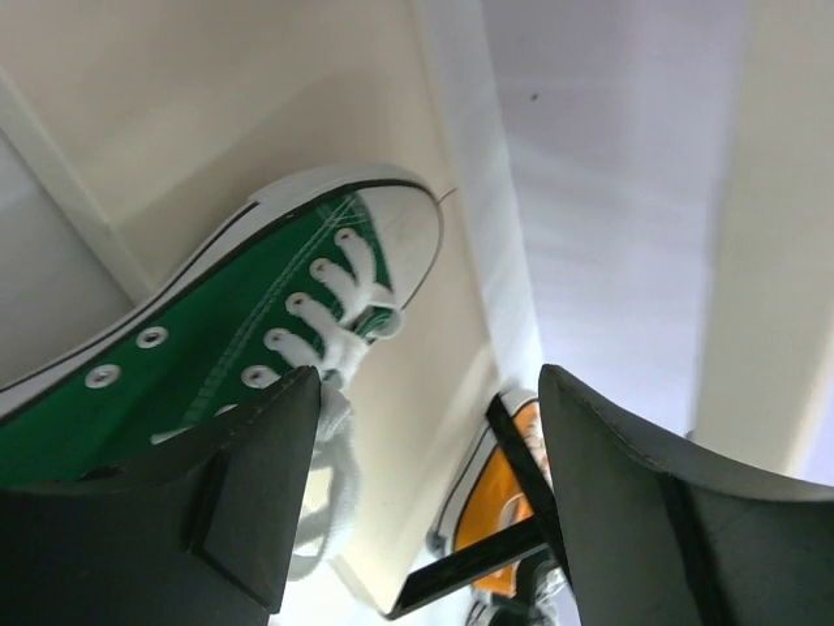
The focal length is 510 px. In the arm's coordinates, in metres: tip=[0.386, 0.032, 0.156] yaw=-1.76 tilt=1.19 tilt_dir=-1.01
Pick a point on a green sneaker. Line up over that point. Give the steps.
Green sneaker: at (196, 352)
Where the gripper would land: (282, 355)
Gap right in the picture: about -0.021 m
Gap up in the picture: about 0.004 m
Picture right, in the arm's axes = (cos(yaw), sin(yaw)) = (cos(-1.76), sin(-1.76)) = (-0.188, -0.982)
Picture up, in the arm's axes = (-sin(yaw), cos(yaw)) = (0.982, -0.188)
Move = gap right * picture right + gap up * picture up = -0.021 * (-0.188, -0.982) + 0.004 * (0.982, -0.188) = (0.008, 0.020) m
New position = tip + move = (0.386, 0.032) + (0.008, 0.020) = (0.394, 0.052) m
Distance to move = sqrt(0.008^2 + 0.020^2) = 0.022 m
Already lined up (within 0.02 m)? 0.022 >= 0.02, so no
